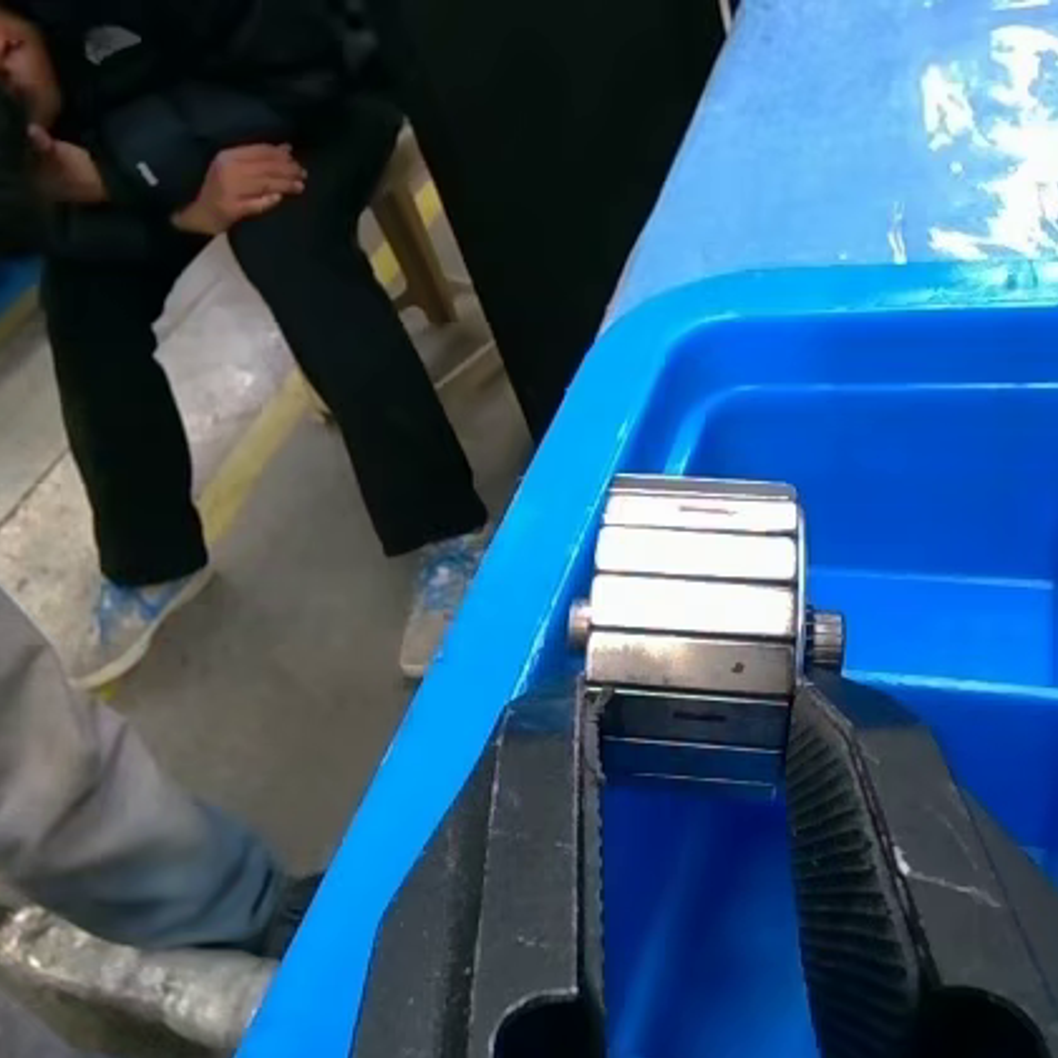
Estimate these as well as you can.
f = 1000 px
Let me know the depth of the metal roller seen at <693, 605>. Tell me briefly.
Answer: Approximately 9.9 centimeters.
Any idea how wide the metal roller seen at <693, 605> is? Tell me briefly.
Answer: Around 2.8 centimeters, I'd say.
